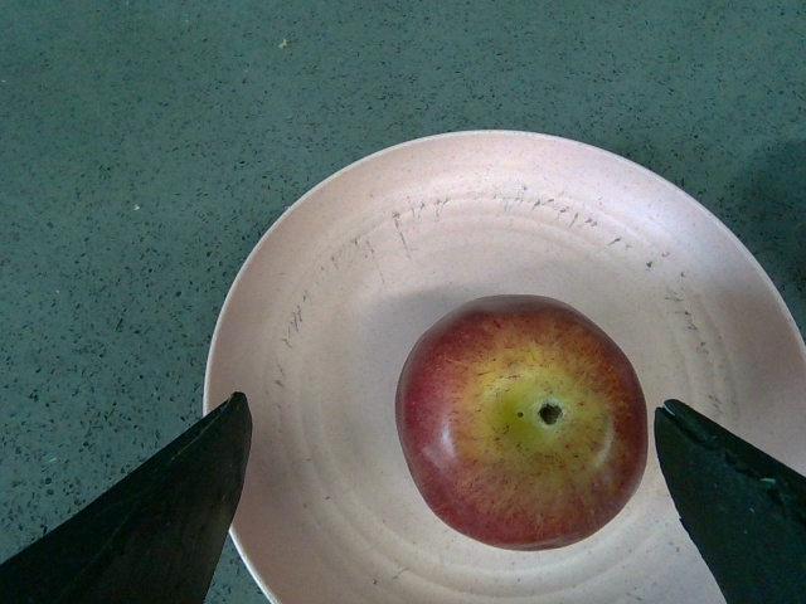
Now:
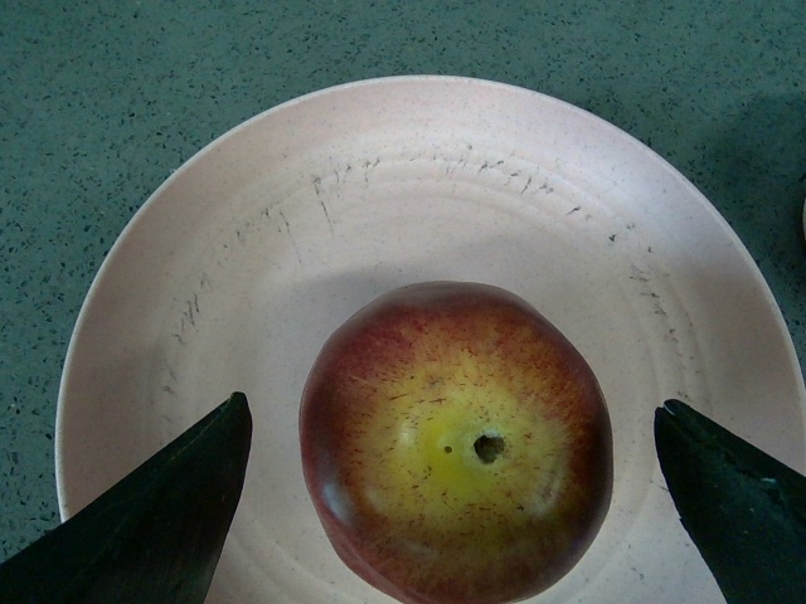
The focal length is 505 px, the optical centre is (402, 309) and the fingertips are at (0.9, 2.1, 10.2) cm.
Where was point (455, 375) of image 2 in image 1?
[526, 358]
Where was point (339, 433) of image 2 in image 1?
[439, 400]
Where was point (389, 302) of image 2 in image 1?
[470, 309]
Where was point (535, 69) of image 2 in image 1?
[580, 121]
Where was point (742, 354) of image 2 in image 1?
[764, 363]
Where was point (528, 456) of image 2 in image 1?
[581, 418]
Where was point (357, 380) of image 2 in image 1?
[452, 362]
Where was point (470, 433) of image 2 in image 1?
[537, 402]
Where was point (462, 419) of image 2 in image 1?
[531, 391]
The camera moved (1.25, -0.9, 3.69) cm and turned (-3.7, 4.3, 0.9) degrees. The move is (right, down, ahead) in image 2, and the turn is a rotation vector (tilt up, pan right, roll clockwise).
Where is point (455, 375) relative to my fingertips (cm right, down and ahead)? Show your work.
Match in image 1: (526, 358)
Lens distortion: small
With the camera's turn undone = (526, 358) rotated by (3.7, -4.3, -0.9) degrees = (487, 323)
Parallax in y = 323 − 375 = -52 px
Pixels from centre = 323 − 309 = 14 px
Depth = (focal length × move down − pixels from centre × move ahead) / parallax = (505 × (-0.9) − 14 × 3.69) / (-52) = (-454.5 − 51.66) / (-52) = -506.16 / (-52) = 9.7 cm
Right of the camera = (x − centre x) × depth / focal length = (455 − 402) × 9.7 / 505 = 1.0 cm
Down from the camera = (y − centre y) × depth / focal length = (375 − 309) × 9.7 / 505 = 1.3 cm
Offset = (right, down, depth) − fingertips = (1.0, 1.3, 9.7) − (0.9, 2.1, 10.2) = (0.1, -0.8, -0.5) cm
Would closing now pinch that exact spot? yes
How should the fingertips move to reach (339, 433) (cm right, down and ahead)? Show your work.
Match in image 1: (439, 400)
Lens distortion: small
With the camera's turn undone = (439, 400) rotated by (3.7, -4.3, -0.9) degrees = (402, 366)
Parallax in y = 366 − 433 = -67 px
Pixels from centre = 366 − 309 = 57 px
Depth = (focal length × move down − pixels from centre × move ahead) / parallax = (505 × (-0.9) − 57 × 3.69) / (-67) = (-454.5 − 210.33) / (-67) = -664.83 / (-67) = 9.9 cm
Right of the camera = (x − centre x) × depth / focal length = (339 − 402) × 9.9 / 505 = -1.2 cm
Down from the camera = (y − centre y) × depth / focal length = (433 − 309) × 9.9 / 505 = 2.4 cm
Offset = (right, down, depth) − fingertips = (-1.2, 2.4, 9.9) − (0.9, 2.1, 10.2) = (-2.1, 0.3, -0.3) cm
Would closing now pinch that exact spot? maybe
